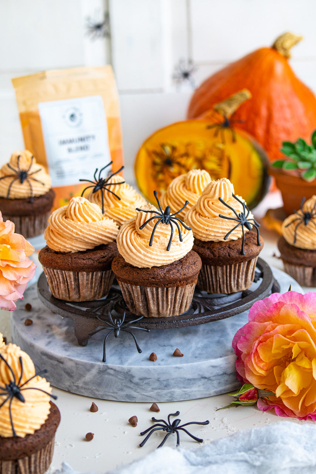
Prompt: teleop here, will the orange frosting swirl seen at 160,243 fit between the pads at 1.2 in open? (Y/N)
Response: N

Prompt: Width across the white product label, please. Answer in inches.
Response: 2.9 in

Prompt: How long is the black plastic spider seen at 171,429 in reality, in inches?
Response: 1.9 in

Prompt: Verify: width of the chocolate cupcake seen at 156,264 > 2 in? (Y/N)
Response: Y

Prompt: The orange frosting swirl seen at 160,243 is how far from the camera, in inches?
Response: 22.9 in

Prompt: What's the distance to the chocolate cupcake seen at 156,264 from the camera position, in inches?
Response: 23.1 in

